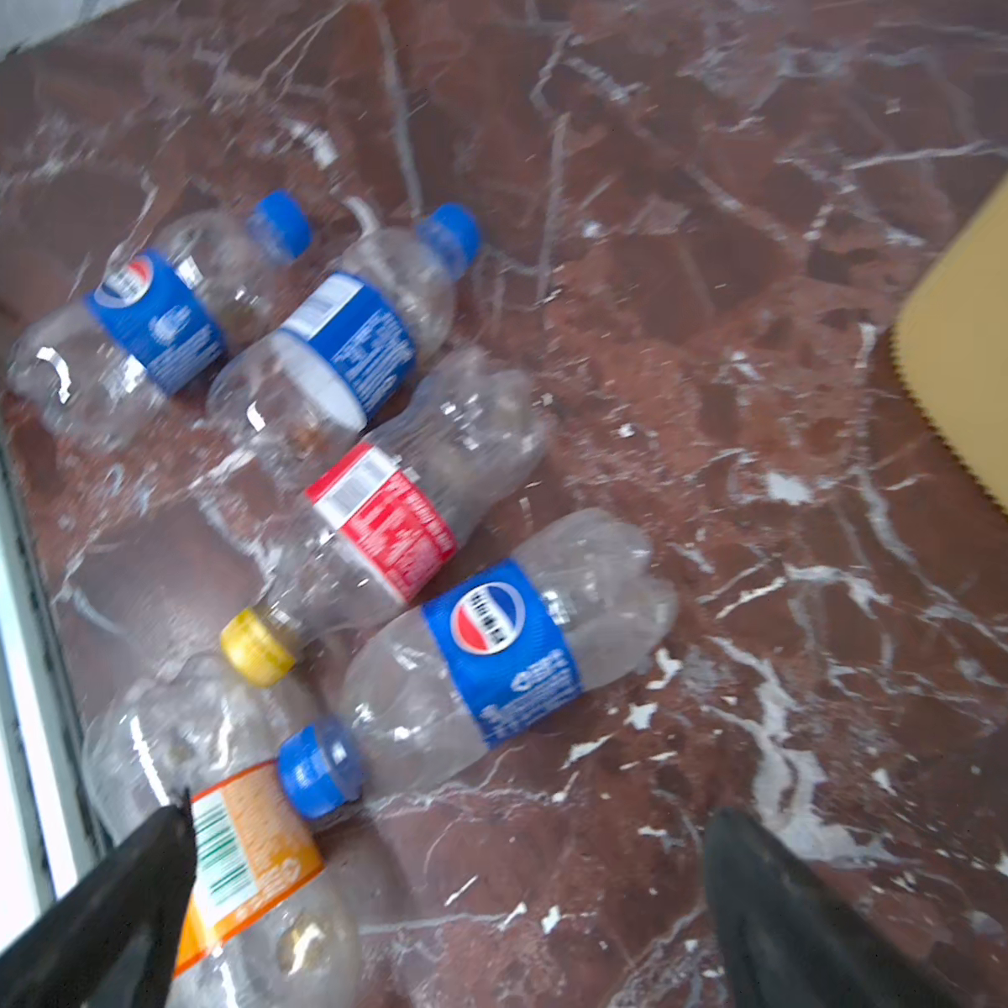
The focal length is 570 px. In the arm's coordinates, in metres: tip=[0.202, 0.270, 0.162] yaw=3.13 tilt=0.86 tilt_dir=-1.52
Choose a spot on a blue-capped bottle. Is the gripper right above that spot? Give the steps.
Blue-capped bottle: pixel (180, 306)
Going straight down, the gripper lands at: (465, 787)
Offset right in the picture ≈ -0.129 m
Offset up in the picture ≈ 0.197 m
Picture right, in the arm's axes = (cos(yaw), sin(yaw)) = (cos(3.13), sin(3.13)) = (-1.000, 0.012)
Picture up, in the arm's axes = (-sin(yaw), cos(yaw)) = (-0.012, -1.000)
Move = offset right · picture right + offset up · picture up = -0.129 · (-1.000, 0.012) + 0.197 · (-0.012, -1.000) = (0.127, -0.199) m
Target = tip + move = (0.202, 0.270) + (0.127, -0.199) = (0.329, 0.071) m
Length of the move = √(0.127² + (-0.199)²) = 0.236 m
Lined up (within 0.02 m)? 0.236 ≥ 0.02, so no
